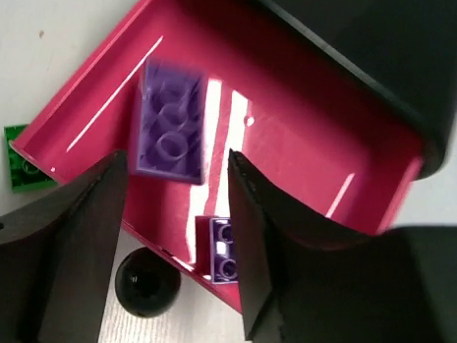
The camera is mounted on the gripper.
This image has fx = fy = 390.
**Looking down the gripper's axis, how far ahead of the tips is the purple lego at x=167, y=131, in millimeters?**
~22 mm

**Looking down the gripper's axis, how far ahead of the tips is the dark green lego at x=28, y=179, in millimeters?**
~57 mm

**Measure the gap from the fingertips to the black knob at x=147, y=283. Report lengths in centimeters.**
~6.9 cm

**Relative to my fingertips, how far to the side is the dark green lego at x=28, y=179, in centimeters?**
left: 11.3 cm

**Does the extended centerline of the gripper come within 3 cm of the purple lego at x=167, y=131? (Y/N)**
Y

